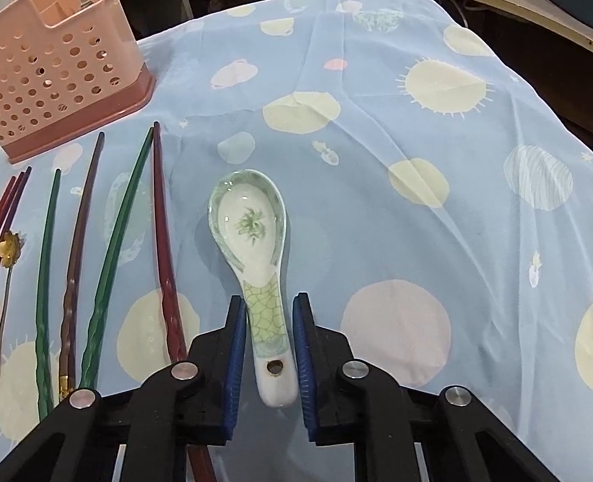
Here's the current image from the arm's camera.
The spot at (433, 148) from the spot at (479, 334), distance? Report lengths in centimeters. 10.9 centimetres
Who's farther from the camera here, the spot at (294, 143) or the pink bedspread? I can't see the pink bedspread here.
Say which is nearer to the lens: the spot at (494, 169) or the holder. The spot at (494, 169)
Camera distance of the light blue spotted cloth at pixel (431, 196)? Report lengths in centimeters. 16.2 centimetres
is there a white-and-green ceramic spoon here Yep
